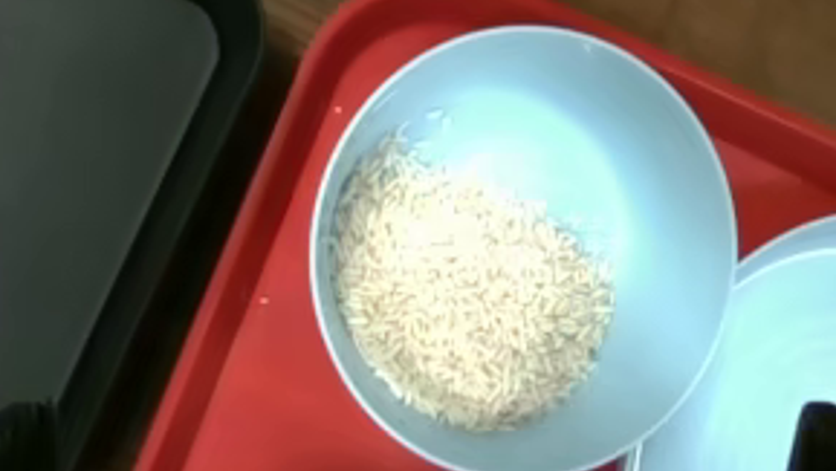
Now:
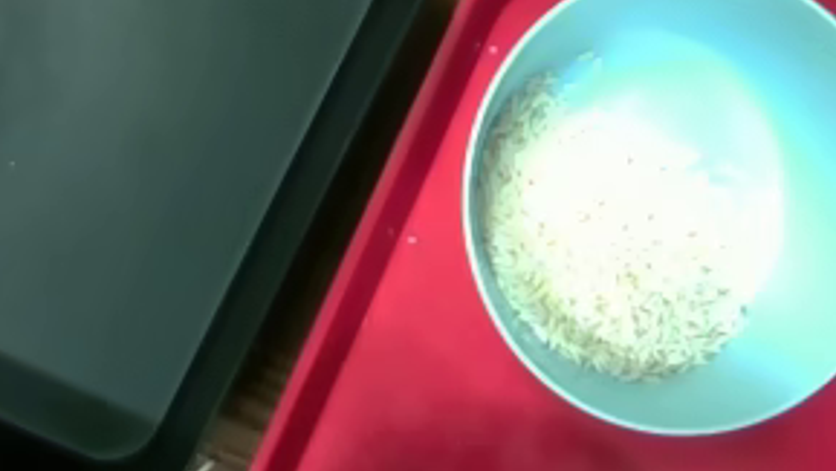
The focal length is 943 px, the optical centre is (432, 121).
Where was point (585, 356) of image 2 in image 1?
[440, 410]
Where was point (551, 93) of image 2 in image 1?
[401, 153]
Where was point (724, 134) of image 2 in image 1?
[564, 182]
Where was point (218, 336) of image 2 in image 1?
[67, 412]
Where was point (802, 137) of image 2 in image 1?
[635, 183]
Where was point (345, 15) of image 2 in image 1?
[188, 82]
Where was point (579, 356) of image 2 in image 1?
[435, 411]
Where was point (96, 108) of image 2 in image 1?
out of view
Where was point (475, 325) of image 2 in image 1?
[331, 382]
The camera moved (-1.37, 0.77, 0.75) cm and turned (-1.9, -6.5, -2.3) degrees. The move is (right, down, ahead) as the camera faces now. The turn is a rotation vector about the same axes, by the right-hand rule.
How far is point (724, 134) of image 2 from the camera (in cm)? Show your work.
In image 1: (564, 182)
Lens distortion: small
With the camera's turn undone = (564, 182) rotated by (1.9, 6.5, 2.3) degrees = (673, 159)
Parallax in x = 673 − 724 = -51 px
Pixels from centre = 673 − 432 = 241 px
Depth = (focal length × move right − pixels from centre × move ahead) / parallax = (943 × (-1.37) − 241 × 0.75) / (-51) = (-1291.91 − 180.75) / (-51) = -1472.66 / (-51) = 28.9 cm
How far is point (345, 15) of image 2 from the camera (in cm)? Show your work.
In image 1: (188, 82)
Lens distortion: small
With the camera's turn undone = (188, 82) rotated by (1.9, 6.5, 2.3) degrees = (301, 44)
Parallax in x = 301 − 345 = -44 px
Pixels from centre = 301 − 432 = -131 px
Depth = (focal length × move right − pixels from centre × move ahead) / parallax = (943 × (-1.37) − (-131) × 0.75) / (-44) = (-1291.91 − (-98.25)) / (-44) = -1193.66 / (-44) = 27.1 cm
